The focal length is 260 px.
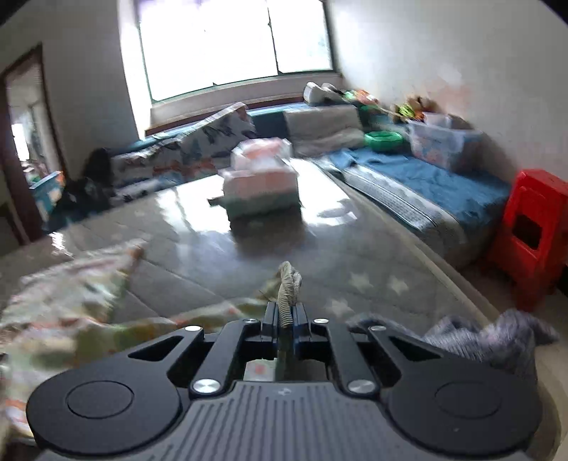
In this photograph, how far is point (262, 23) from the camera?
206.9 cm

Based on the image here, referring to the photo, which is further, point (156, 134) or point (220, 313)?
point (156, 134)

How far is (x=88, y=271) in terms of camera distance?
1.064 ft

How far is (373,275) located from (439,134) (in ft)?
4.59

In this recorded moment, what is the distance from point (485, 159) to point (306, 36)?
7.592 ft

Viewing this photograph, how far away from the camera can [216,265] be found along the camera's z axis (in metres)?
0.30

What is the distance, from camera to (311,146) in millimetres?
1837

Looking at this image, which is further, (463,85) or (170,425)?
(463,85)

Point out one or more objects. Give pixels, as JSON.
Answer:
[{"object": "sleeve cuff", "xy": [288, 284]}, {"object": "red stool", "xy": [533, 234]}]

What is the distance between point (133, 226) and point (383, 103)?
7.502ft

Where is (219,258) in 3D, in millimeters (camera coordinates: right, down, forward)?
(-79, 15, 311)

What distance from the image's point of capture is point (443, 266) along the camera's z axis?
24.1cm

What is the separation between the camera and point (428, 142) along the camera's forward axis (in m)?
1.31

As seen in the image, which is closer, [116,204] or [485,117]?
[485,117]

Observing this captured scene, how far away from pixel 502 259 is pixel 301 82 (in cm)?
247.9

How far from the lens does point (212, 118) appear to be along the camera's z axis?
1734 millimetres

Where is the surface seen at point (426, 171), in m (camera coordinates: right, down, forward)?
(0.784, -0.410, 1.256)

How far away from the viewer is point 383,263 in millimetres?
262
